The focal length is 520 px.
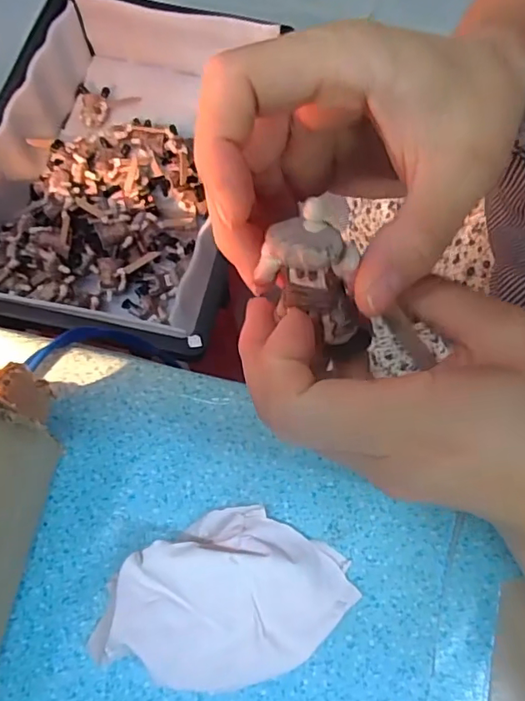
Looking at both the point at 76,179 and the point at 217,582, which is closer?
the point at 217,582

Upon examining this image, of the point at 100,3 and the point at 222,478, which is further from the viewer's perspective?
the point at 100,3

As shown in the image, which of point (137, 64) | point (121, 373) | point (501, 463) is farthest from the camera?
point (137, 64)

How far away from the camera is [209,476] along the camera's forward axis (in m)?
0.258

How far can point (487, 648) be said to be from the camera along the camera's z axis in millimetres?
218

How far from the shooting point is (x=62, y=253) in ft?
2.069

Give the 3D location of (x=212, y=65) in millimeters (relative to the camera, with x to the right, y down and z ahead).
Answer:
(-13, -79, 156)

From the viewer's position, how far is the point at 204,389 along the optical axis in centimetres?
27.5

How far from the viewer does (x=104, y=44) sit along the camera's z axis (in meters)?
0.760

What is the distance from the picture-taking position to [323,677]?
21.9 centimetres

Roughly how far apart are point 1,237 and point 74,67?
287 mm

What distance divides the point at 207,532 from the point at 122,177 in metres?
0.561

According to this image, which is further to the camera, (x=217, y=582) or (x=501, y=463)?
(x=217, y=582)

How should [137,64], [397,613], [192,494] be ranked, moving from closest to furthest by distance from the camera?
[397,613], [192,494], [137,64]

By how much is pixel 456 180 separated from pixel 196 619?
0.191m

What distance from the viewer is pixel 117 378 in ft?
0.919

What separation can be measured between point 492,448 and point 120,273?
1.788 feet

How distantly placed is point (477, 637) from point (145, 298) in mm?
497

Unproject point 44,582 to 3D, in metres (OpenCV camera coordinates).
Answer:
(-0.098, 0.108, 0.243)

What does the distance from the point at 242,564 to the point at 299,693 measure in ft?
0.215

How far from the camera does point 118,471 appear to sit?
25.9 cm

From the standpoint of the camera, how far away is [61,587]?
0.789ft

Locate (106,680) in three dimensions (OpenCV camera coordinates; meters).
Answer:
(-0.067, 0.145, 0.225)
